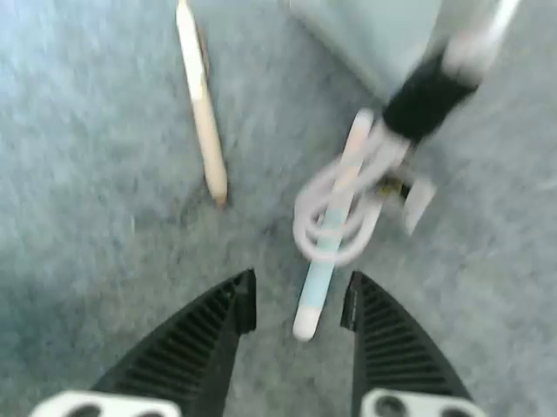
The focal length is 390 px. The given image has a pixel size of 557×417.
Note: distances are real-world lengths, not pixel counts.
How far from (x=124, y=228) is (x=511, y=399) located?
0.223m

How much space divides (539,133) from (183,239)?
0.255 m

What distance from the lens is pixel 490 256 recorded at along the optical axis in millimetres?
235

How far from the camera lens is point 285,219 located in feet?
0.710

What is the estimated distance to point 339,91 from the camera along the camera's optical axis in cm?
25.8

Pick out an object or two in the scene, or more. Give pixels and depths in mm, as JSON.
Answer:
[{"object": "pale pen", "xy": [315, 278], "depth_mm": 199}]

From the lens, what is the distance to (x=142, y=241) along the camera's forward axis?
0.198 m

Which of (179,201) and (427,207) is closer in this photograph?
(179,201)

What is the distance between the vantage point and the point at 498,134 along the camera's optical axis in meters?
0.271

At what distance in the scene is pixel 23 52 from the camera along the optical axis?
22.1 centimetres

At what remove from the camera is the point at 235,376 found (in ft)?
0.614

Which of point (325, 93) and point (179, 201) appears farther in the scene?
point (325, 93)

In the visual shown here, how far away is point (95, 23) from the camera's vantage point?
9.38 inches

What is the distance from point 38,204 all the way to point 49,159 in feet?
0.082

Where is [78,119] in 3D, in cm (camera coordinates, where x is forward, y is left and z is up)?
(21.4, 11.3, 4.9)

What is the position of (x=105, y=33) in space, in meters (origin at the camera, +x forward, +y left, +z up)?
(0.237, 0.109, 0.106)

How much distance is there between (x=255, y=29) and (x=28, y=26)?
0.444 ft
